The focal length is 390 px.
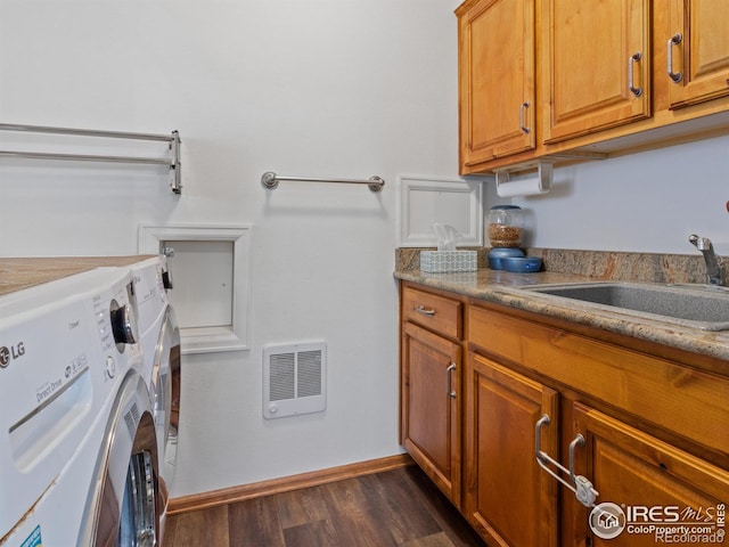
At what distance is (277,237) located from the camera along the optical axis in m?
1.69

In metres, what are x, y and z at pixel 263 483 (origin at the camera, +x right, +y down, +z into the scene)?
(-0.43, 0.89, 1.67)

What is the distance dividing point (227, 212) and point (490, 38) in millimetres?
1353

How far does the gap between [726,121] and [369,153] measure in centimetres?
122

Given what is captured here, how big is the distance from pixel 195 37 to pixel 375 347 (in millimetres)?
1499

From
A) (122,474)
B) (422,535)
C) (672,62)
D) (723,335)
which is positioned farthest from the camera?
(422,535)

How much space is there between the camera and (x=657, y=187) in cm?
138

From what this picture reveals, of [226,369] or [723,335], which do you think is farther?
[226,369]

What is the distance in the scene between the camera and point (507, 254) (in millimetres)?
1851

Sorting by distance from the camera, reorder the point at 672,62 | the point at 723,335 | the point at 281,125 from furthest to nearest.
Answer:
the point at 281,125, the point at 672,62, the point at 723,335

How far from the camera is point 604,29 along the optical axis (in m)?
1.21

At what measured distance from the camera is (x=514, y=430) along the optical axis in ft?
3.60

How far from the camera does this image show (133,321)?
2.11 ft

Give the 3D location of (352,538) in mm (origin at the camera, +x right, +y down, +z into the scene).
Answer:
(-43, 946, 1403)

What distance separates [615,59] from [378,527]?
5.76ft

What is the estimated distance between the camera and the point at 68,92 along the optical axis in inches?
55.8

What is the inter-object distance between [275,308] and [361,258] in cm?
45

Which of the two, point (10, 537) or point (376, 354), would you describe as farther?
point (376, 354)

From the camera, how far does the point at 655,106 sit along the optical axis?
3.62 ft

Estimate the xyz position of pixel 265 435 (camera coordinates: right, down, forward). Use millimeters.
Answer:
(-423, 696, 1686)

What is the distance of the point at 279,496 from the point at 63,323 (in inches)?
61.5

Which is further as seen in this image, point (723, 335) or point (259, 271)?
point (259, 271)

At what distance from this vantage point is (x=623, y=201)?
4.90 ft
